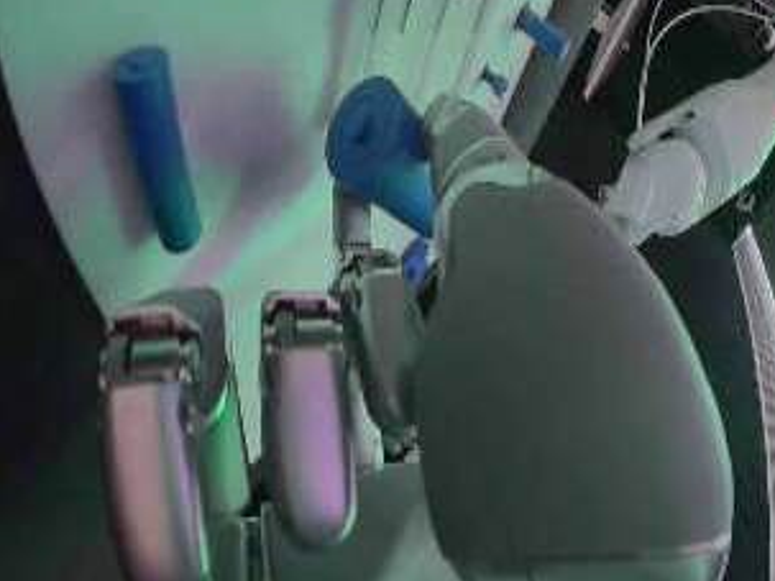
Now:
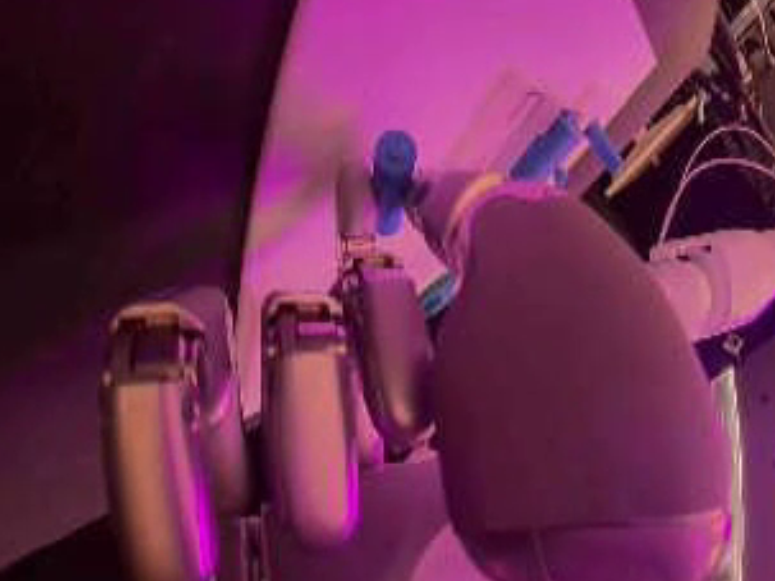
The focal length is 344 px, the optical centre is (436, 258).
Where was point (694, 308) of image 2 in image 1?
[689, 185]
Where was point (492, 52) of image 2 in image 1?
out of view
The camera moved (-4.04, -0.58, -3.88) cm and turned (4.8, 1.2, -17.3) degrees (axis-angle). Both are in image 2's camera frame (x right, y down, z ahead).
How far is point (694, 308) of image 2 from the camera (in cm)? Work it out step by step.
Same point in image 1: (689, 185)
Lens distortion: too large to triangulate
Depth by eye ~ 34.8 cm
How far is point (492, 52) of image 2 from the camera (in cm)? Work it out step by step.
Same point in image 1: out of view, so can't triangulate
Depth by eye ~ 13.0 cm
